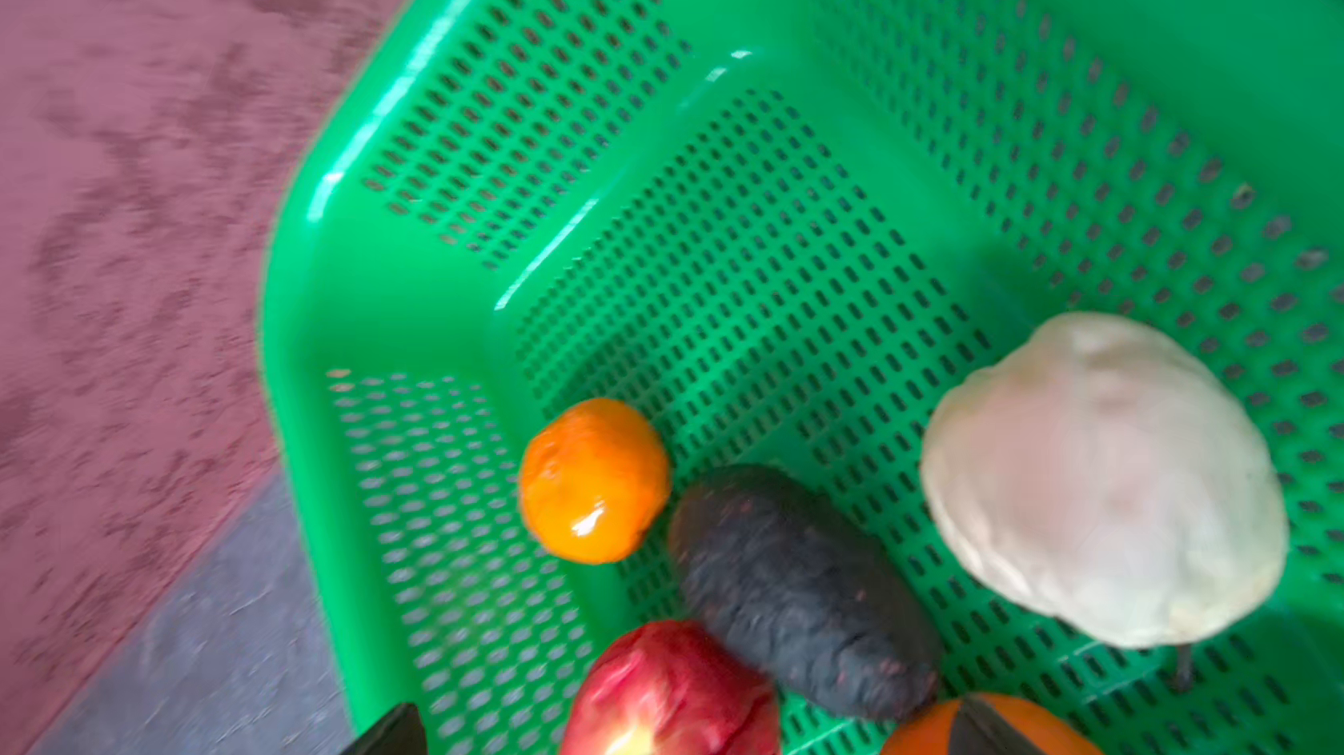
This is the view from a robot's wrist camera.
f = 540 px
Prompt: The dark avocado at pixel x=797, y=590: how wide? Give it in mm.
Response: 50mm

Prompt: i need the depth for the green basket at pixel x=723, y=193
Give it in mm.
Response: 230mm

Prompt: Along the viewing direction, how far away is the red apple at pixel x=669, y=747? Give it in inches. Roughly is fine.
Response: 6in

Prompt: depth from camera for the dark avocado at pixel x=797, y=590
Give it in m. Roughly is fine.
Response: 0.15m

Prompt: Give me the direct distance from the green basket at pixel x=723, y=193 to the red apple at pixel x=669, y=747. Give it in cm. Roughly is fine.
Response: 20cm

